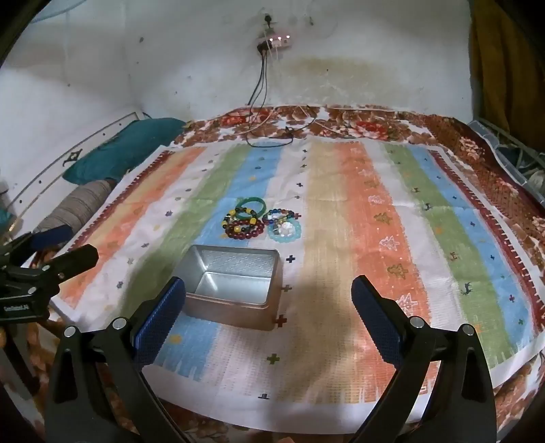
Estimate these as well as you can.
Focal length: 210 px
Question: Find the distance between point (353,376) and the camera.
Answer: 7.5 inches

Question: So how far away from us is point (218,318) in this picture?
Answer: 10.3 inches

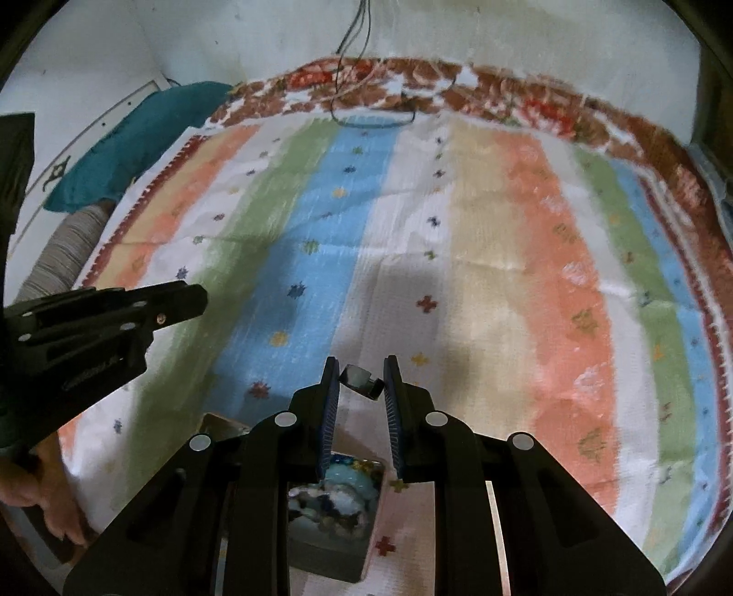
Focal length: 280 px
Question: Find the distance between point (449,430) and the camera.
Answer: 2.8 inches

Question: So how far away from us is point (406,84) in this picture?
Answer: 23.4 inches

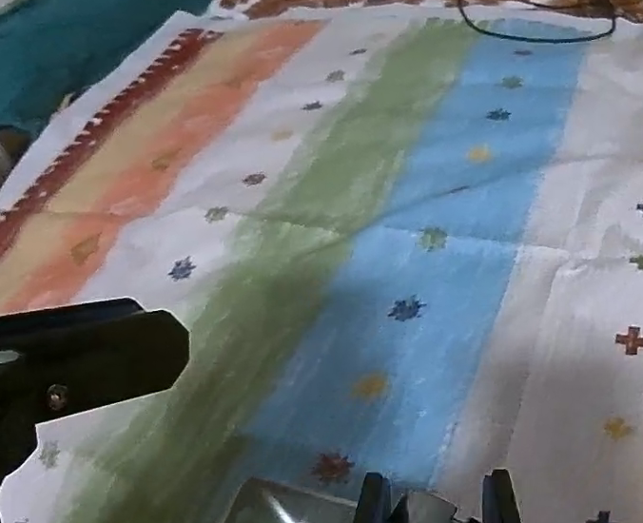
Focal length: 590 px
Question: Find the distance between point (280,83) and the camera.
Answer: 25.8 inches

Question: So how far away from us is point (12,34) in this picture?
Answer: 31.6 inches

